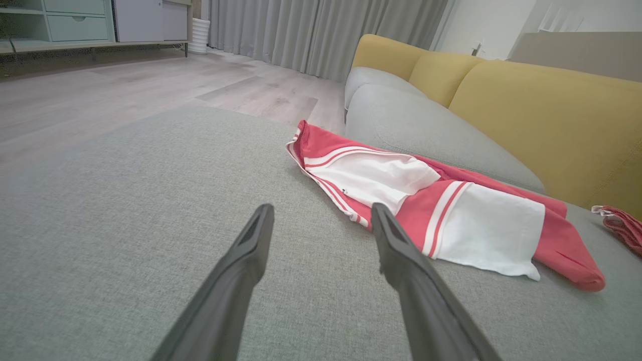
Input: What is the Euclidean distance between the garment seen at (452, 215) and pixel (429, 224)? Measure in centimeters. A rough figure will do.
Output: 3 cm
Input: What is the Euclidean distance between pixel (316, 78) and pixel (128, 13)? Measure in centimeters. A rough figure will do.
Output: 216 cm
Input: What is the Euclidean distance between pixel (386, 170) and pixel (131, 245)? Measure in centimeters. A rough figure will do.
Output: 26 cm
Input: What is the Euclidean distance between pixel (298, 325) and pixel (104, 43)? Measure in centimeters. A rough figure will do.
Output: 235 cm
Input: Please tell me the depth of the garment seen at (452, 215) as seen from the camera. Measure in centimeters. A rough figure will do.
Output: 27 cm
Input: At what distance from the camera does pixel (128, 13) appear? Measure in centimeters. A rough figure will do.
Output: 169 cm
